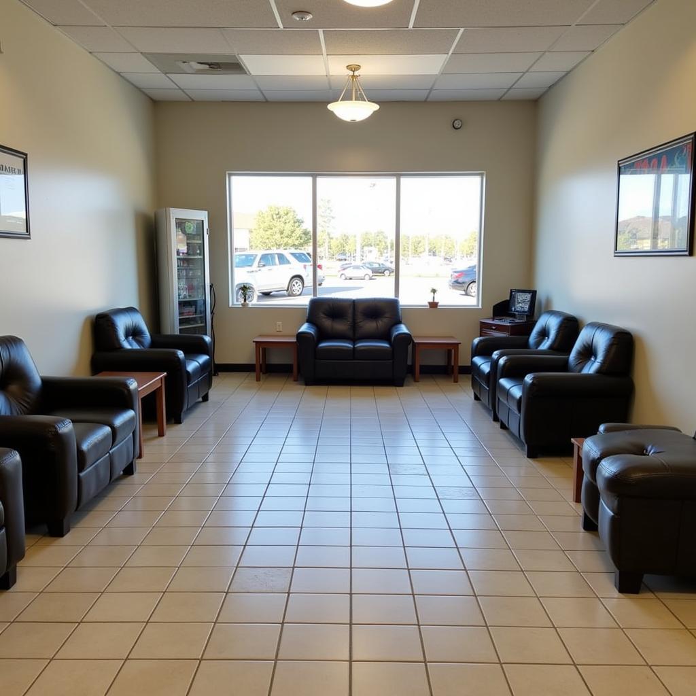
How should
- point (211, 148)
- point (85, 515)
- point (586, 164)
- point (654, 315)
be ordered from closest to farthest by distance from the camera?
1. point (85, 515)
2. point (654, 315)
3. point (586, 164)
4. point (211, 148)

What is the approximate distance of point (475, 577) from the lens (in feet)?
8.32

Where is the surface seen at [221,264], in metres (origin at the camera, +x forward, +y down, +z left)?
(7.06, -1.00, 1.51)

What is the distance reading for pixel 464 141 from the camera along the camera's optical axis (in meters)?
6.78

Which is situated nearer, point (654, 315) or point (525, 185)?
point (654, 315)

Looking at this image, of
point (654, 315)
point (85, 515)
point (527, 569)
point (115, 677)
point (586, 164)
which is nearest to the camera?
point (115, 677)

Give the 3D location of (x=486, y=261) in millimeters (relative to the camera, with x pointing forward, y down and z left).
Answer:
(6957, -1017, -1631)

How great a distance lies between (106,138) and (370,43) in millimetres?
2508

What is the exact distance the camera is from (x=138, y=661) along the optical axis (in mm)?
1977

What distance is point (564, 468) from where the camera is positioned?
13.0ft

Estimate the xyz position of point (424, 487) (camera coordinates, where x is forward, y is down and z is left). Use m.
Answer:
(3.57, 0.84, -0.46)

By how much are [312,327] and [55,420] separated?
12.9 ft

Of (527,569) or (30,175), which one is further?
(30,175)

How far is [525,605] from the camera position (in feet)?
7.63

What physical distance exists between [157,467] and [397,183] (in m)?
4.52

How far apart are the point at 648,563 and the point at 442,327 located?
4896mm

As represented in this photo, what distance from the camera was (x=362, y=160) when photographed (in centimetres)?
684

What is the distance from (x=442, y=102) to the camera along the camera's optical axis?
6699mm

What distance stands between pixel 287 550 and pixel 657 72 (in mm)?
3767

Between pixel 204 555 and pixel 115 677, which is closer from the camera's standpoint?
pixel 115 677

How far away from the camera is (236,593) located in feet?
7.86

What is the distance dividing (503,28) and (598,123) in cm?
112

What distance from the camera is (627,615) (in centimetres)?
227
